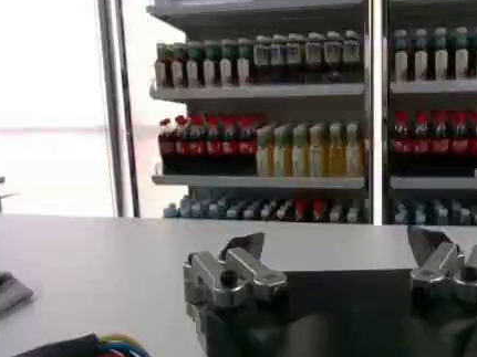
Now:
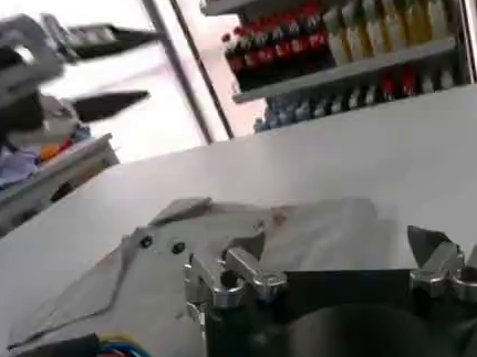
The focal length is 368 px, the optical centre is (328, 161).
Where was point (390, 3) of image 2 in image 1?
[317, 135]
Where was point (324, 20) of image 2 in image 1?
[258, 133]
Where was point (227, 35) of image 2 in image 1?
[167, 120]
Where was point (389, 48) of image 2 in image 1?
[307, 172]
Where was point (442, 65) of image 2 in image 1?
[351, 201]
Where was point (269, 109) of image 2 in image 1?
[186, 198]
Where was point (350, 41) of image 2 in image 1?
[275, 157]
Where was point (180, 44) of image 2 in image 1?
[122, 115]
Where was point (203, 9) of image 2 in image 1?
[152, 92]
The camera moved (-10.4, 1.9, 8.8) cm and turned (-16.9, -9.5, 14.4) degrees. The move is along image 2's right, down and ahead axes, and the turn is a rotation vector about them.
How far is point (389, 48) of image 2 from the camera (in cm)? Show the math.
Match in image 1: (307, 172)
Lens distortion: small
With the camera's turn undone = (307, 172) rotated by (16.9, 9.5, -14.4) degrees = (358, 59)
Shift in x = 358 − 389 = -31 px
Pixels from centre = 358 − 328 = 30 px
Depth = (focal length × move right − pixels from centre × move ahead) ÷ shift = (368 × (-10.4) − 30 × 8.8) ÷ (-31) = (-3827.2 − 264) ÷ (-31) = -4091.2 ÷ (-31) = 132.0 cm
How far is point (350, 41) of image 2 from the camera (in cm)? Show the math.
Match in image 1: (275, 157)
Lens distortion: small
With the camera's turn undone = (275, 157) rotated by (16.9, 9.5, -14.4) degrees = (322, 53)
Shift in x = 322 − 350 = -28 px
Pixels from centre = 322 − 328 = -6 px
Depth = (focal length × move right − pixels from centre × move ahead) ÷ shift = (368 × (-10.4) − (-6) × 8.8) ÷ (-28) = (-3827.2 − (-52.8)) ÷ (-28) = -3774.4 ÷ (-28) = 134.8 cm
